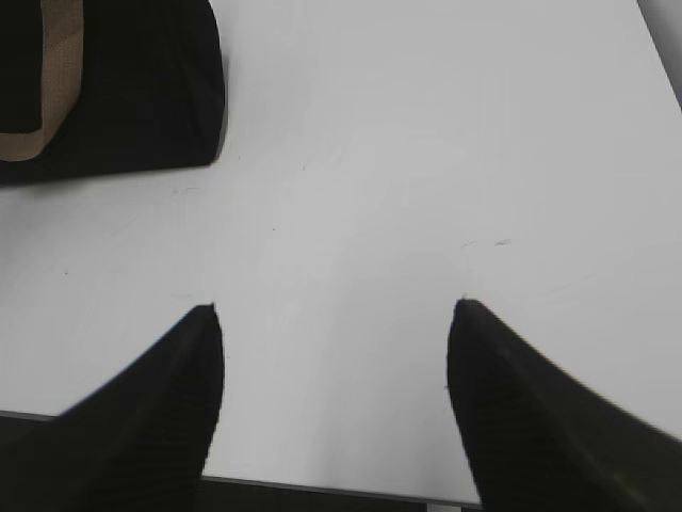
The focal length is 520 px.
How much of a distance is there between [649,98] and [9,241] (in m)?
0.55

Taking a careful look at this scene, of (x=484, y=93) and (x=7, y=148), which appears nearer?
(x=7, y=148)

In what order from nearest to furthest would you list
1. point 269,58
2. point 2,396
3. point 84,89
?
point 2,396, point 84,89, point 269,58

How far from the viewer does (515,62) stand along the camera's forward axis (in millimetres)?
504

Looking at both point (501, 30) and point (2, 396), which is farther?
point (501, 30)

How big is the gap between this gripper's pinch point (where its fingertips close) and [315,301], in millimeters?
243

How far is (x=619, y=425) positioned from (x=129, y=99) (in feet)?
1.27

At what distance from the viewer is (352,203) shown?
41.1 centimetres

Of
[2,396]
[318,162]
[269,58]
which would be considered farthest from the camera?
[269,58]

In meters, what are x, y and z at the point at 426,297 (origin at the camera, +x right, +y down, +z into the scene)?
(0.058, 0.042, 0.365)

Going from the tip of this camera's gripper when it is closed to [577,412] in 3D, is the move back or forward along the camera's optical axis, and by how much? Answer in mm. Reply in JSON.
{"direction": "back", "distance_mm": 45}

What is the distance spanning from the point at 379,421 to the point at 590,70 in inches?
15.18

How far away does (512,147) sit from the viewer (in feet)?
1.45

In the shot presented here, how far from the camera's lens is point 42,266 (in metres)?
0.38

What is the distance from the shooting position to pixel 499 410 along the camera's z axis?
92mm

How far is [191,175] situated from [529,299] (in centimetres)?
27.7

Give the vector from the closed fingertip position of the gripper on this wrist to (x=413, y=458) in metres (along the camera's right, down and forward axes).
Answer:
(0.042, 0.104, 0.185)

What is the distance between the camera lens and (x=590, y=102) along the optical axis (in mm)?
473

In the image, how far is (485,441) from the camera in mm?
99

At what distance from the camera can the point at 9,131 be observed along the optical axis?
382 mm

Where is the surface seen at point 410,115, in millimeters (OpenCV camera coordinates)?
(60, -107, 465)

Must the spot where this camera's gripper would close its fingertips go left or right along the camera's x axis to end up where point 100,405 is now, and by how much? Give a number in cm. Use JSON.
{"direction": "left", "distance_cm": 3.5}

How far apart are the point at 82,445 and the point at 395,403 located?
27.5cm

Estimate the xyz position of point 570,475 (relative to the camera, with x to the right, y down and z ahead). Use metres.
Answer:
(0.028, 0.030, 0.066)

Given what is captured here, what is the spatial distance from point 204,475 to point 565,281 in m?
0.27

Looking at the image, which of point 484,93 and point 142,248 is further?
point 484,93

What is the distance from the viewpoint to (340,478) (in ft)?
0.99
